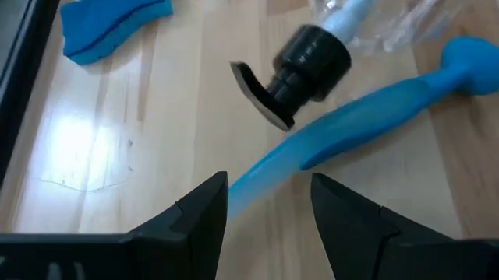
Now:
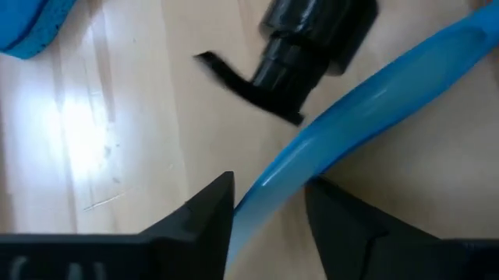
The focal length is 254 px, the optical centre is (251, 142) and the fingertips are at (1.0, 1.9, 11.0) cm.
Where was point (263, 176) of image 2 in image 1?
[254, 167]
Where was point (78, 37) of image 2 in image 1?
[129, 56]
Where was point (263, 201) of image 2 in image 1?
[251, 188]
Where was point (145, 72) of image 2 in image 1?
[177, 88]
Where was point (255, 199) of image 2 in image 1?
[244, 186]
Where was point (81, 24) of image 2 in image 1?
[134, 48]
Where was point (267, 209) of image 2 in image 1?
[252, 196]
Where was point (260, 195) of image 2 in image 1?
[249, 183]
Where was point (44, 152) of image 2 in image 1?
[74, 139]
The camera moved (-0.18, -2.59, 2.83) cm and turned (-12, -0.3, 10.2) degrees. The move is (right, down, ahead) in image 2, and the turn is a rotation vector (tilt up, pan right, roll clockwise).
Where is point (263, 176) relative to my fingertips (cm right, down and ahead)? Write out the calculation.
Match in image 1: (254, 167)
Lens distortion: small
Without the rotation = (254, 167) rotated by (12, 0.3, -10.2) degrees = (255, 113)
Shift in y = 113 - 176 = -63 px
Pixels from centre = 113 - 142 = -29 px
Depth = (focal length × move down - pixels from centre × move ahead) / shift = (254 × (-2.59) - (-29) × 2.83) / (-63) = (-657.86 - (-82.07)) / (-63) = -575.79 / (-63) = 9.1 cm
Right of the camera = (x - centre x) × depth / focal length = (263 - 251) × 9.1 / 254 = 0.4 cm
Down from the camera = (y - centre y) × depth / focal length = (176 - 142) × 9.1 / 254 = 1.2 cm
Offset = (right, down, depth) - fingertips = (0.4, 1.2, 9.1) - (1.0, 1.9, 11.0) = (-0.6, -0.7, -1.9) cm
Would the fingertips close on that exact spot? maybe
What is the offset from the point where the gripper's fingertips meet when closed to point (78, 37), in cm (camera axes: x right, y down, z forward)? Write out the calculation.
Match in image 1: (129, 56)
Lens distortion: small
Without the rotation = (129, 56) rotated by (12, 0.3, -10.2) degrees = (100, 18)
Shift in x = 100 - 78 = 22 px
Pixels from centre = 100 - 251 = -151 px
Depth = (focal length × move right - pixels from centre × move ahead) / shift = (254 × (-0.18) - (-151) × 2.83) / 22 = (-45.72 - (-427.33)) / 22 = 381.61 / 22 = 17.3 cm
Right of the camera ≈ -12.0 cm
Down from the camera ≈ -7.3 cm
Offset = (right, down, depth) - fingertips = (-12.0, -7.3, 17.3) - (1.0, 1.9, 11.0) = (-13.0, -9.2, 6.3) cm
Would the fingertips close on that exact spot? no
